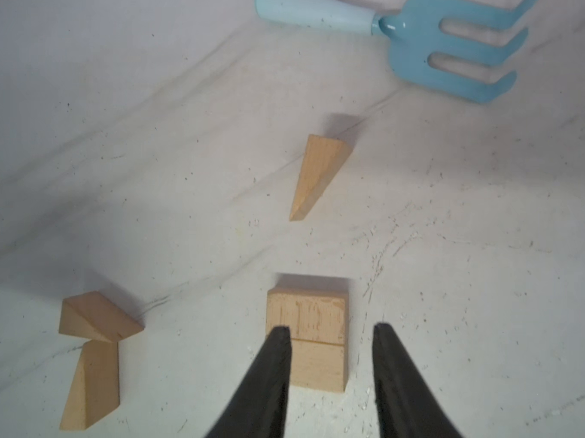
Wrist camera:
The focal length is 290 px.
The lateral move that lines the hand up with the tan rectangular block at column 312, row 312 is 1.4 cm to the left.
Pointing the fingers straight at the light-blue toy rake at column 415, row 33 calls for a shift of 6.5 cm to the right and 8.1 cm up.
From the lens, the tan rectangular block at column 312, row 312 is about 21.2 cm away.
